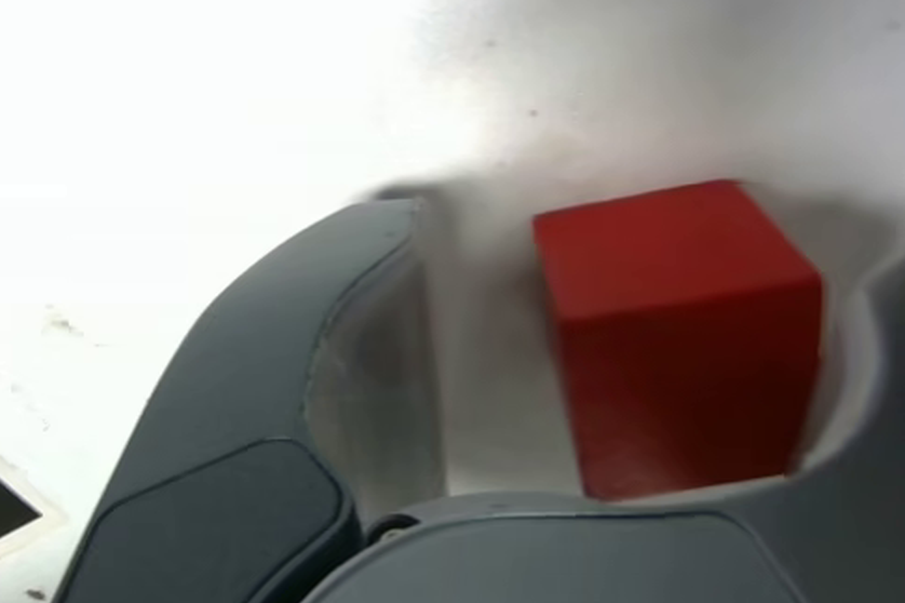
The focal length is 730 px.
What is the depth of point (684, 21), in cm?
12.9
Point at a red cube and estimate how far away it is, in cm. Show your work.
Pixel: (678, 332)
Edge pixels: (559, 360), (823, 314)
Apparent size = √((823 − 559)² + (360 − 314)²) = 268 px
Actual size ≈ 4.0 cm
Distance from the camera = focal length × actual size / apparent size = 730 × 4.0 / 268 = 10.9 cm
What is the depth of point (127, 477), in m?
0.074
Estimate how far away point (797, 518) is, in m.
0.061
